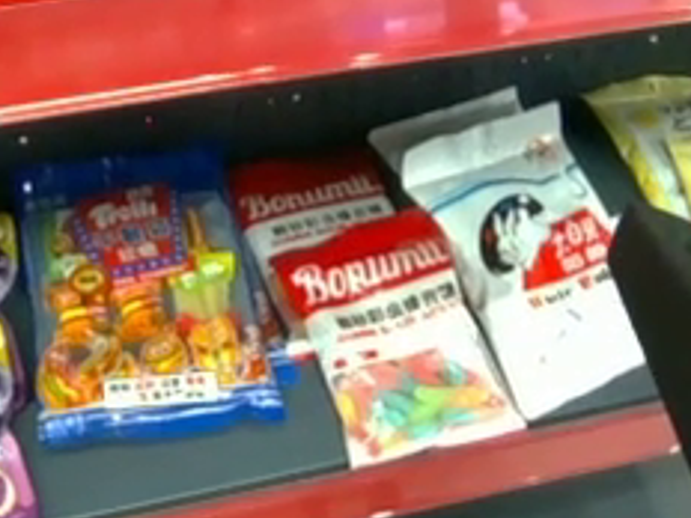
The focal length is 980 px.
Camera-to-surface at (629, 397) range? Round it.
73 cm

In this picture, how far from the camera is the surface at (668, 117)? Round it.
88 cm

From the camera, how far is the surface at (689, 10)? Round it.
37 cm

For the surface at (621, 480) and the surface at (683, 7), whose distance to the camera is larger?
the surface at (621, 480)

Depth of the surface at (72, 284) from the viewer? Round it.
67 cm

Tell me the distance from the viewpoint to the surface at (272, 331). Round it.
69 cm

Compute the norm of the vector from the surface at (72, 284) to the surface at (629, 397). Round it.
40 cm

